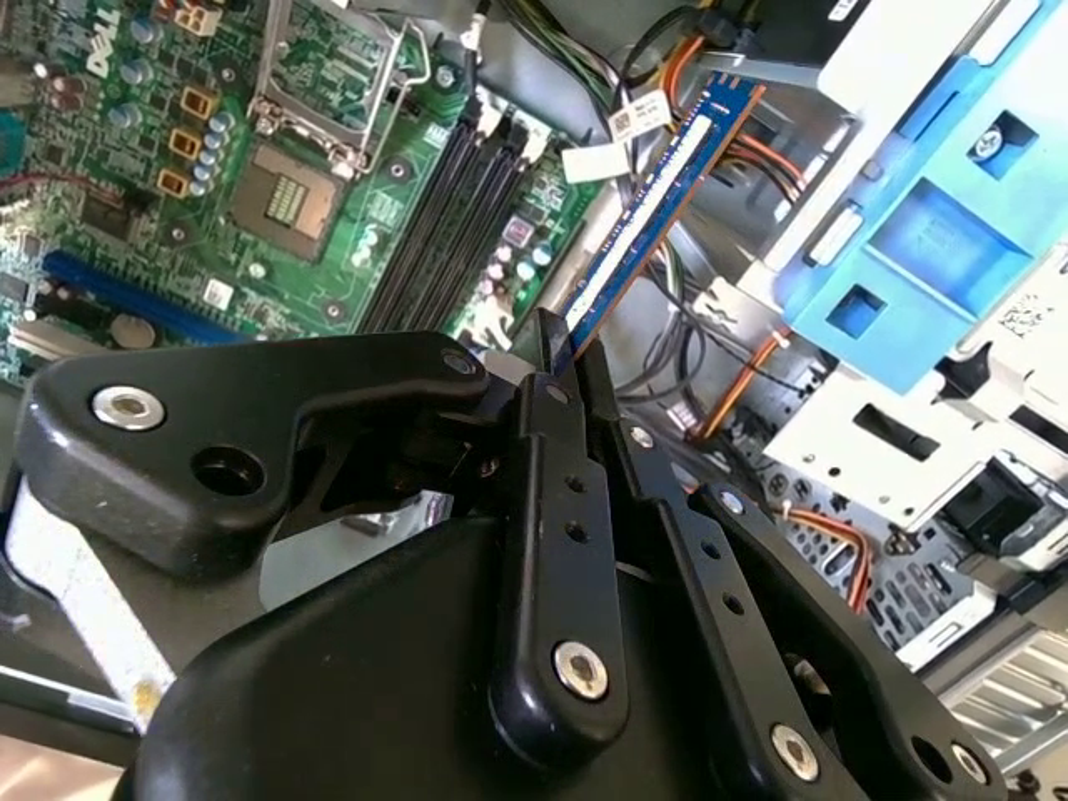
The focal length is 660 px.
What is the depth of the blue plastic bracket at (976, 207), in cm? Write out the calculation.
Physical size ≈ 4.5 cm
Opposite edges: (893, 135), (1039, 261)
Apparent size = √((1039 − 893)² + (261 − 135)²) = 193 px
Depth = focal length × physical size ÷ apparent size = 660 × 4.5 ÷ 193 = 15.4 cm
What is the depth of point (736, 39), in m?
0.209
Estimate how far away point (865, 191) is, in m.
0.151
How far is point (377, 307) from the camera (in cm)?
31.1
